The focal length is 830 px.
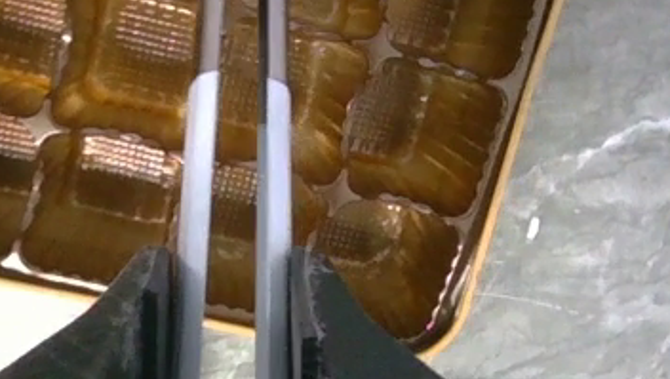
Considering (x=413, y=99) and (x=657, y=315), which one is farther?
(x=657, y=315)

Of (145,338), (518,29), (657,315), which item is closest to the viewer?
(145,338)

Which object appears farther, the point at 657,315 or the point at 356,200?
the point at 657,315

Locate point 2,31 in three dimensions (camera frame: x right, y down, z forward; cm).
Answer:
(-10.3, -4.9, 24.7)

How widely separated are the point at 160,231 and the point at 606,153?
16.7 cm

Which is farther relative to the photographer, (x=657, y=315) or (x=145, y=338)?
(x=657, y=315)

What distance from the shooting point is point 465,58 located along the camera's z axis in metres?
0.247

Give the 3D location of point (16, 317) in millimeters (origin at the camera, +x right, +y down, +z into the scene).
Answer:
(-113, 45, 284)

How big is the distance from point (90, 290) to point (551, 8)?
15.4 centimetres

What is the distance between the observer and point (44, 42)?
248mm

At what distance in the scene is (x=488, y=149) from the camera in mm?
249

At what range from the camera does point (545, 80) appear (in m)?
0.303

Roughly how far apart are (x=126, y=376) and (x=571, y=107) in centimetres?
24.6

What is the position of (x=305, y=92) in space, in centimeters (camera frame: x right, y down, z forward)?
(-1.0, -3.0, 25.2)

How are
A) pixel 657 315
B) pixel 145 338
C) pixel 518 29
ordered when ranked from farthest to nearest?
pixel 657 315
pixel 518 29
pixel 145 338

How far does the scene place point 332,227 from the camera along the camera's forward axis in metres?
0.255

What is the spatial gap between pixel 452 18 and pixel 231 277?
10.1 centimetres

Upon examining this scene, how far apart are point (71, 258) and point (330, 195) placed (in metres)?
0.079

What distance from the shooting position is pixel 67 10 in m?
0.247

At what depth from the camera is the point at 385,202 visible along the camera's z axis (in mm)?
256

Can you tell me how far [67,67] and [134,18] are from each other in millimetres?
26

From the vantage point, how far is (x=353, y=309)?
0.365 feet

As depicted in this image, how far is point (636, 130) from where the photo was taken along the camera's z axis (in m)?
0.314
